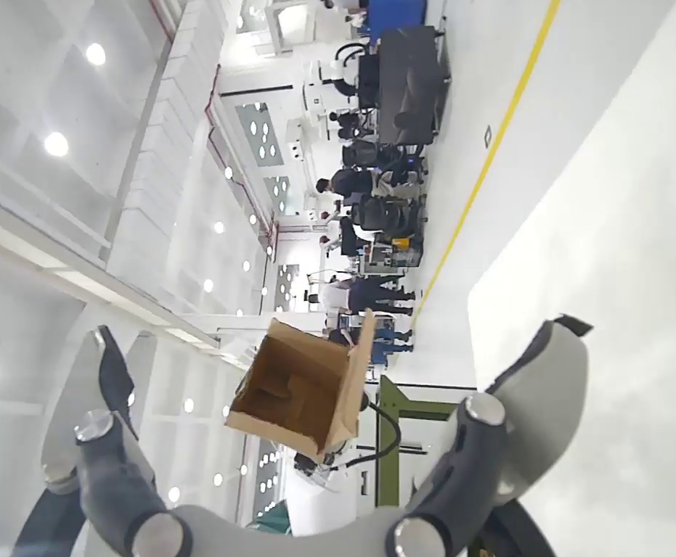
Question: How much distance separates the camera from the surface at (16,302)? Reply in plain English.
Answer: Depth: 311.7 cm.

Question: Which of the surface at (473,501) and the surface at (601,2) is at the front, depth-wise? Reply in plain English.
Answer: Closer: the surface at (473,501)

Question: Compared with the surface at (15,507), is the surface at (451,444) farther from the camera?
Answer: no

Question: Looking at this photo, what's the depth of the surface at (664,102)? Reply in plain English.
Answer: Maybe 27.5 cm.

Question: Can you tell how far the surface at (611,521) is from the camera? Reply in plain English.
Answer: 31.0 cm or so.

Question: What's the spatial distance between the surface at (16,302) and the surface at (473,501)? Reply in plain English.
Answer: That's roughly 450.9 cm.

